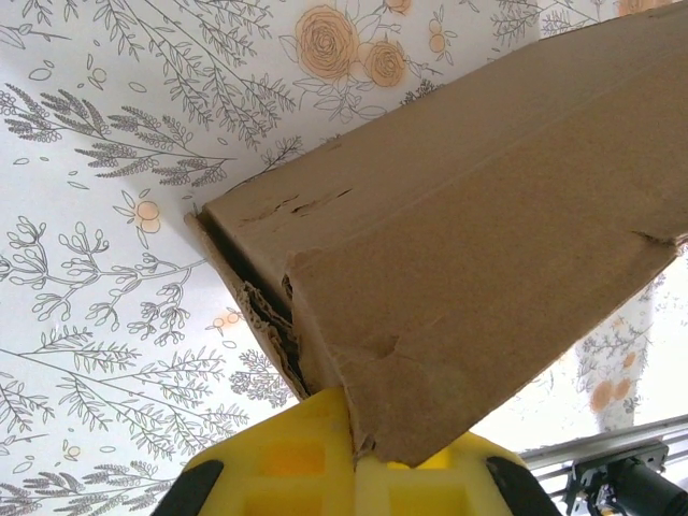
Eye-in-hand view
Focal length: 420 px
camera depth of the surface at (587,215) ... 9.7 cm
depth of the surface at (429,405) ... 6.9 cm
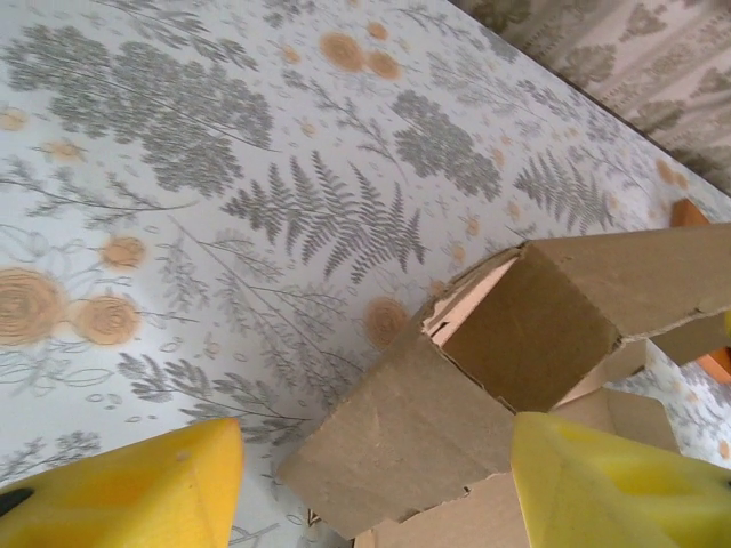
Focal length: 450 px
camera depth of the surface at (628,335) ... 12.7 cm
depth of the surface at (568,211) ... 47.4 cm
